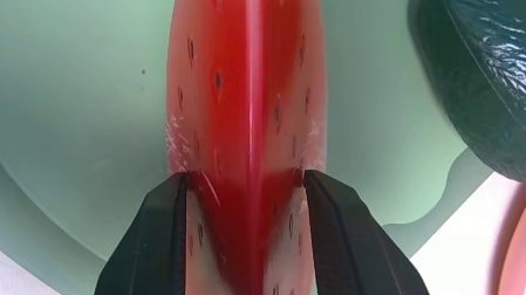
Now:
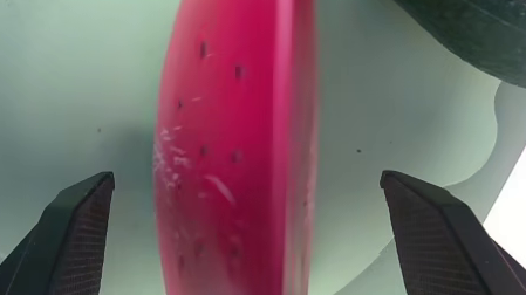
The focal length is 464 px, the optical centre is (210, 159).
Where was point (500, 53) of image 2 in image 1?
[493, 132]
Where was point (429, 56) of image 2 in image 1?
[426, 112]
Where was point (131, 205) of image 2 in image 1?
[149, 149]
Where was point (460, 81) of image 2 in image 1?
[438, 141]
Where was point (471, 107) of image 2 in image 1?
[436, 164]
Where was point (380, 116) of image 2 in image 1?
[375, 146]
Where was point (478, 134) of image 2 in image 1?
[432, 188]
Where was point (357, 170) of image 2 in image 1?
hidden
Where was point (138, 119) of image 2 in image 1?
hidden
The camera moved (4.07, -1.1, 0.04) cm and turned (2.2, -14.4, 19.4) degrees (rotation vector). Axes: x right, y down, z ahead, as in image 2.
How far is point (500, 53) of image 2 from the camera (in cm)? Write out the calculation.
Same point in image 1: (493, 132)
Lens distortion: small
Corrected for the turn = (493, 132) rotated by (-2.2, 14.4, -19.4) degrees = (652, 12)
Parallax in x = 652 - 500 = 152 px
Pixels from centre = 652 - 210 = 442 px
Depth = (focal length * move right - pixels from centre * move ahead) / parallax = (464 * 4.07 - 442 * 0.04) / 152 = (1888.48 - 17.68) / 152 = 1870.8 / 152 = 12.3 cm
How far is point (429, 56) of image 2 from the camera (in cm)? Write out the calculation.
Same point in image 1: (426, 112)
Lens distortion: small
Corrected for the turn = (426, 112) rotated by (-2.2, 14.4, -19.4) degrees = (554, 22)
Parallax in x = 554 - 429 = 125 px
Pixels from centre = 554 - 210 = 344 px
Depth = (focal length * move right - pixels from centre * move ahead) / parallax = (464 * 4.07 - 344 * 0.04) / 125 = (1888.48 - 13.76) / 125 = 1874.72 / 125 = 15.0 cm
